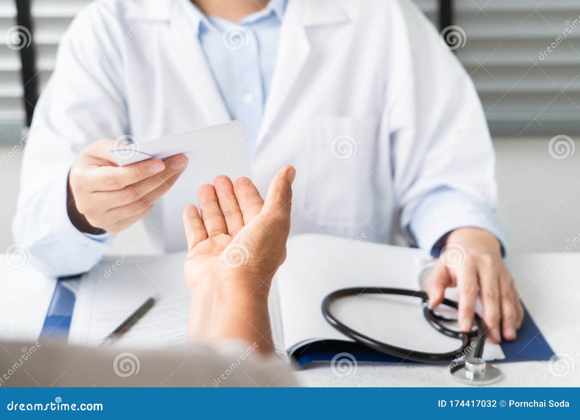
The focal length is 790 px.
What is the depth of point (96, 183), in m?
0.875
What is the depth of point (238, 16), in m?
1.146
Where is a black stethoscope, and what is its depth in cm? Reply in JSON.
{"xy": [438, 322], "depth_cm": 80.4}
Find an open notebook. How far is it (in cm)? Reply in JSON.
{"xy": [288, 297], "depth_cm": 83.6}
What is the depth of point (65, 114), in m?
1.056
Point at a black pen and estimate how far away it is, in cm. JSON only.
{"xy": [129, 321], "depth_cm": 80.7}
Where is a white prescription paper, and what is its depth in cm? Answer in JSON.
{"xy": [182, 144], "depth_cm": 78.8}
